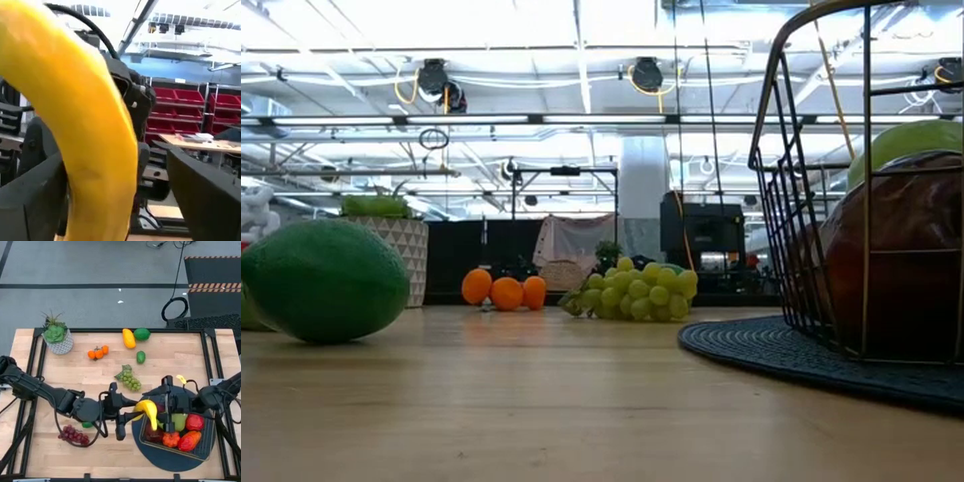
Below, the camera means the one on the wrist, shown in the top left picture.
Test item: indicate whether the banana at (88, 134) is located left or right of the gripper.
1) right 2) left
2) left

